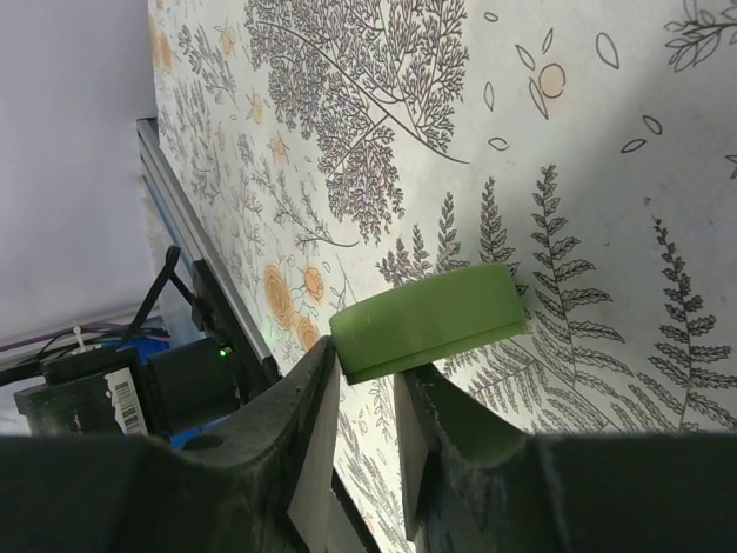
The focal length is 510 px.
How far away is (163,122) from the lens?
17.31 inches

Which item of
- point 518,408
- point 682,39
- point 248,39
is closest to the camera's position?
point 682,39

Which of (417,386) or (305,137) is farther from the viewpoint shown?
(305,137)

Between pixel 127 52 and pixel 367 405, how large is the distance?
43.9cm

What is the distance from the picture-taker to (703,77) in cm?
8.9

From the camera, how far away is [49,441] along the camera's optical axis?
0.112 ft

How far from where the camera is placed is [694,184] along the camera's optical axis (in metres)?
0.095

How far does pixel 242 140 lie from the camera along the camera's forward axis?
28.8cm

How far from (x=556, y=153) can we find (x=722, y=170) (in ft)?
0.117

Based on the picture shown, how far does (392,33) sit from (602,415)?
0.125 m

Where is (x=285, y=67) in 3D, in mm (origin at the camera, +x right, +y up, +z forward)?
(-37, 91, 223)

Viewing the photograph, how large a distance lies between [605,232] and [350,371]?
69 millimetres

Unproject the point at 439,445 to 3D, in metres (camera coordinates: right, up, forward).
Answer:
(0.010, -0.024, 0.072)

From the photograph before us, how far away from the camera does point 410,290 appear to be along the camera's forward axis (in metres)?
0.121

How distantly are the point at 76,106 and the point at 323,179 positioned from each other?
1.343 feet

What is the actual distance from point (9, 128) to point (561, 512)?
594mm

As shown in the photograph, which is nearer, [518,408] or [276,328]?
[518,408]

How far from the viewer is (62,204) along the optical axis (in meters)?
0.561

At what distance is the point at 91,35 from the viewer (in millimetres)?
463

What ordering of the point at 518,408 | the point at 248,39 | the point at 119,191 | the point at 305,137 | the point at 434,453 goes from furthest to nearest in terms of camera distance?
the point at 119,191, the point at 248,39, the point at 305,137, the point at 518,408, the point at 434,453

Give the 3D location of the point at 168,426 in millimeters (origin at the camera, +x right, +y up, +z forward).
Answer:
(-139, -105, 352)

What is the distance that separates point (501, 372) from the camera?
0.501 ft

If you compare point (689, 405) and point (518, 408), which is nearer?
point (689, 405)
